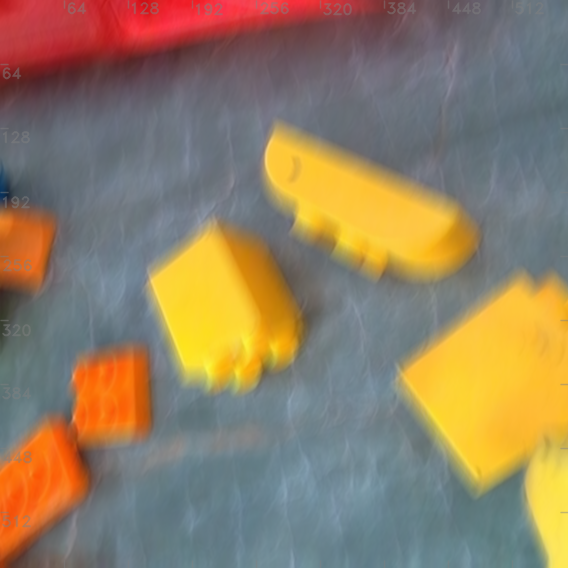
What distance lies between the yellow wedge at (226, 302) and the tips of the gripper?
approx. 8.1cm

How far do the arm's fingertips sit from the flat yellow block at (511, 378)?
approx. 6.8cm

